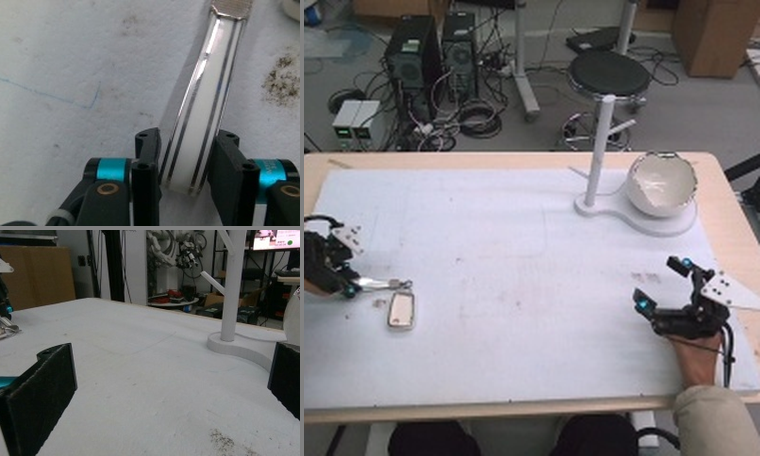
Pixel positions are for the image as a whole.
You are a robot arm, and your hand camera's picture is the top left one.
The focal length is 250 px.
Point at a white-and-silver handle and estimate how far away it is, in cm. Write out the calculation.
Position in the image: (201, 130)
Edge pixels: (187, 88), (226, 99)
Apparent span = sqrt((226 - 187)^2 + (99 - 88)^2) = 41 px
True span: about 1.6 cm
Distance = focal length * true span / apparent span = 250 * 1.6 / 41 = 9.8 cm
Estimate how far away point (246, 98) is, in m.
0.113
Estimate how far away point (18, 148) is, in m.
0.118
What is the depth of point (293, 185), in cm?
7.0
